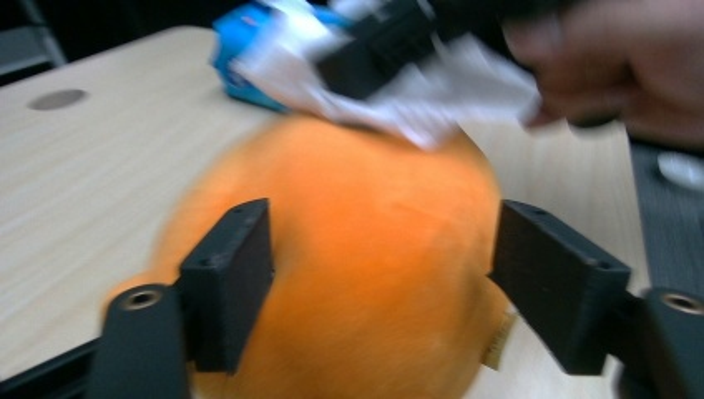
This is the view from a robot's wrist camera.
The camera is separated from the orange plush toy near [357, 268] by 10.3 cm.
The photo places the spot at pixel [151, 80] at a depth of 39.9 cm.
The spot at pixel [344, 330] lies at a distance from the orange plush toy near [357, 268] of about 1.7 cm.
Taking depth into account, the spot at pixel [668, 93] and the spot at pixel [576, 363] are 13.5 cm apart.
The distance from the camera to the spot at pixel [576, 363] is 7.1 cm.
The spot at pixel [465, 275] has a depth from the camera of 9.4 cm.
